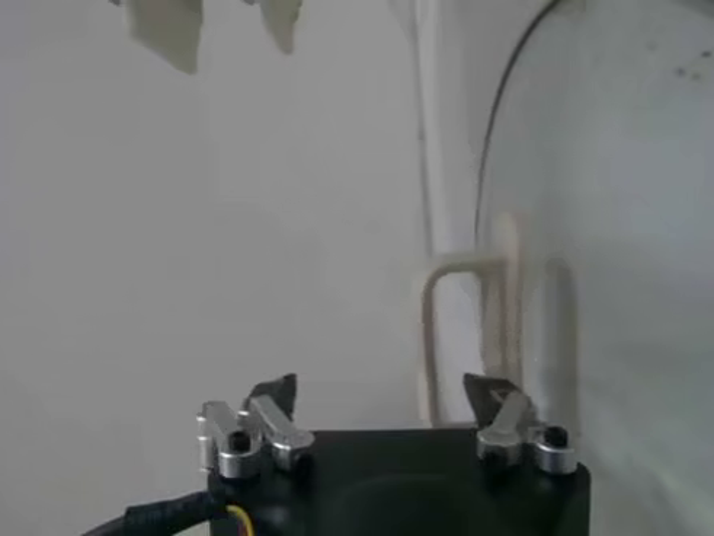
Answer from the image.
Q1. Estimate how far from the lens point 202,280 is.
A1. Approximately 23.9 in.

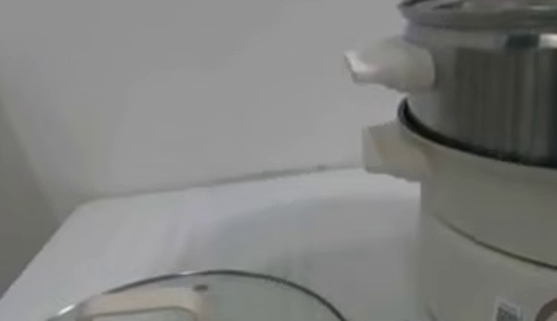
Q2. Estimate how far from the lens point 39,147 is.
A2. Approximately 28.4 in.

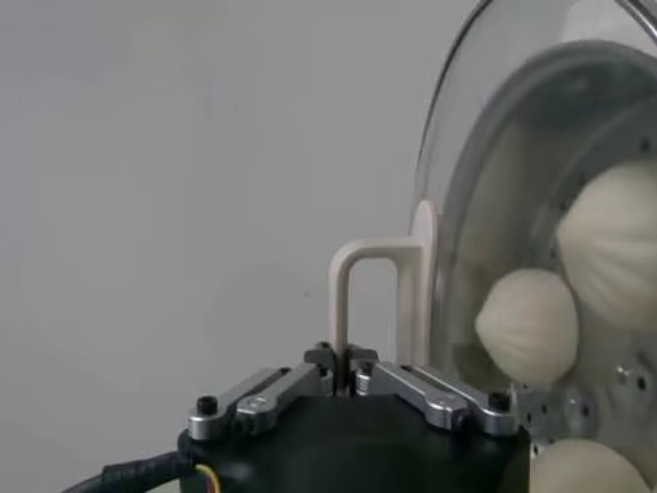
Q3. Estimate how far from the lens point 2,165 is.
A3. Approximately 21.1 in.

